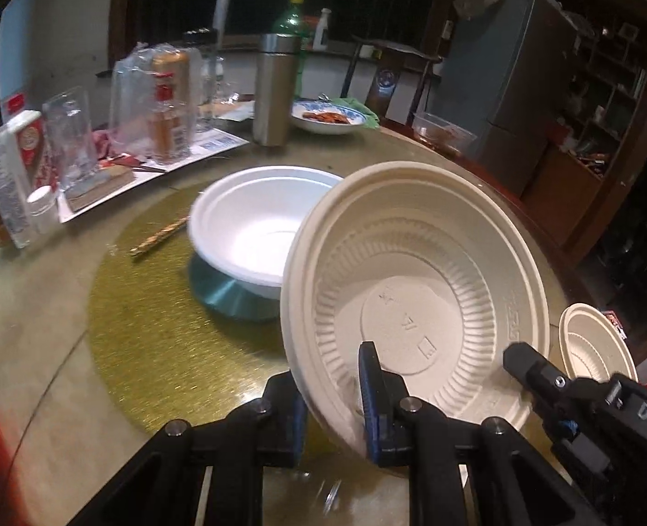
1. camera to the large cream bowl at (x=411, y=287) distance pls
Options: 2 inches | 6 inches | 10 inches | 4 inches
6 inches
2. Is the gold mat at (x=153, y=333) further away from the camera than the spot at (x=396, y=181)?
Options: No | Yes
Yes
3. What depth does the camera see the thin stick at (x=158, y=237) at?
Options: 6 inches | 10 inches
10 inches
4. Identify whichever of the white bowl at (x=255, y=222) and the teal stand at (x=227, y=292) lies farther from the camera.
Options: the teal stand | the white bowl
the white bowl
5. Could you estimate how far the wrapped bottle at (x=167, y=102) is from the camera?
Options: 3 inches | 12 inches | 7 inches | 4 inches
12 inches
